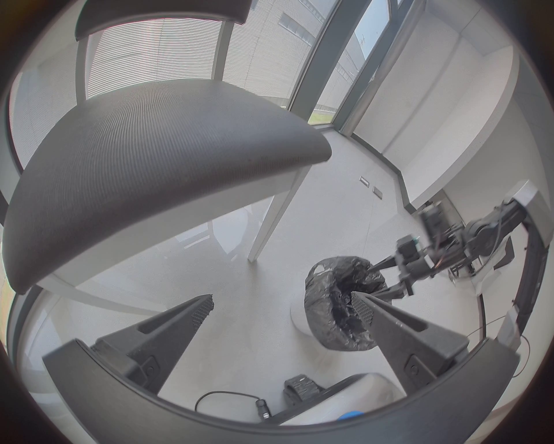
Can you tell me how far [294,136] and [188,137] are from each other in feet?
0.354

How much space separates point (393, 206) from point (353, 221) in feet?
2.513

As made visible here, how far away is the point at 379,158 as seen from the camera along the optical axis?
80.57 inches

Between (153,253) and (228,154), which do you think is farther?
(153,253)

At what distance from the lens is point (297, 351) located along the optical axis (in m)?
0.386

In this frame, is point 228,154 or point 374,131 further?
point 374,131

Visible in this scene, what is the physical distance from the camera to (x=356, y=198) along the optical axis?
100.5 centimetres

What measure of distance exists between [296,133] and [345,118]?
2.380 m

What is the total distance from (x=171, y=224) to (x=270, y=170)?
0.352ft

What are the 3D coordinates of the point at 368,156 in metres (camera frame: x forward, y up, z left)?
(1.862, 0.969, -1.326)

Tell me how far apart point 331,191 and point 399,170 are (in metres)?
2.043

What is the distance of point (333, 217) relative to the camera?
79.8cm

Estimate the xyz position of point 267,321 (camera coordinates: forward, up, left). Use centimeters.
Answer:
(41.7, -30.8, 3.0)

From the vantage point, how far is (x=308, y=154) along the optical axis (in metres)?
0.157

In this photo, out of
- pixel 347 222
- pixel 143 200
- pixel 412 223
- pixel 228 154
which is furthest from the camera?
pixel 412 223

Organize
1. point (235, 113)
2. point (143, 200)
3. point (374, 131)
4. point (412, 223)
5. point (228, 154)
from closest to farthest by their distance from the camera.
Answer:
point (143, 200) → point (228, 154) → point (235, 113) → point (412, 223) → point (374, 131)

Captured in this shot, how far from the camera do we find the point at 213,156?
0.304 feet

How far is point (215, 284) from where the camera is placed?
1.406 ft

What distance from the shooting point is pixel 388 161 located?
198.9cm

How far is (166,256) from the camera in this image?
1.356 feet

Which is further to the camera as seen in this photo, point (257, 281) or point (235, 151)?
point (257, 281)

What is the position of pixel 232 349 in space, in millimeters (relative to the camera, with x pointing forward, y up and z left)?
(339, -361, 127)

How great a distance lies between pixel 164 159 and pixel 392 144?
2810mm
